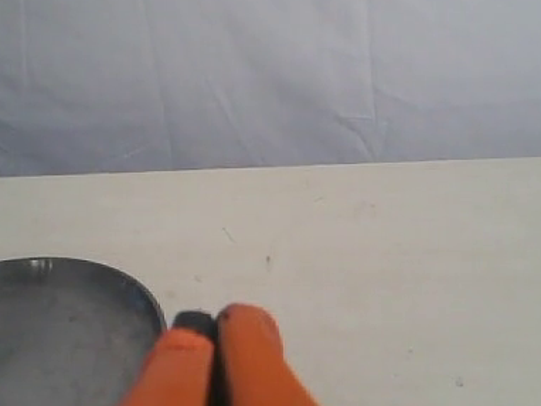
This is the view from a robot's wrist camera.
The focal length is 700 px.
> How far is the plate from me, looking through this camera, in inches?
19.4in.
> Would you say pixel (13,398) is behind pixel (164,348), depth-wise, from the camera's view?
Yes.
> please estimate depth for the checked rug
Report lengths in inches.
I don't see any checked rug in this image.
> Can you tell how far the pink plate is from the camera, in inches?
This photo doesn't show any pink plate.
